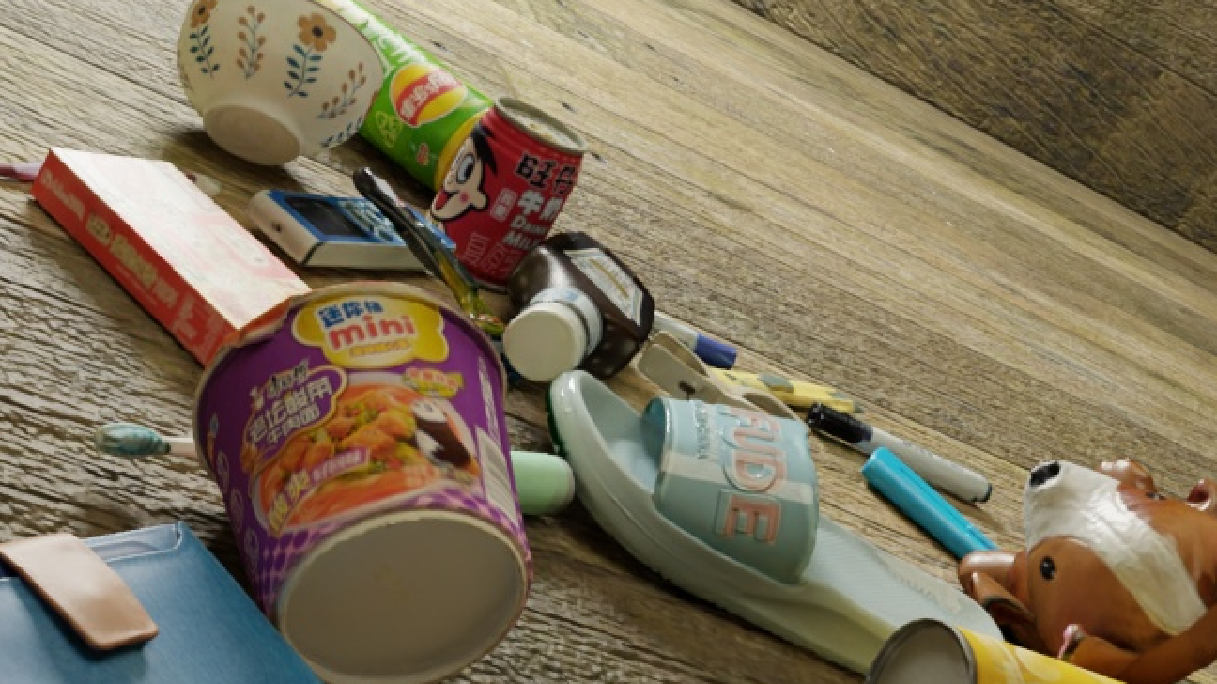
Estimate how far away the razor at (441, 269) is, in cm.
87.4
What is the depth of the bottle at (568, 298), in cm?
89.5
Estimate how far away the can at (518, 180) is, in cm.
97.5
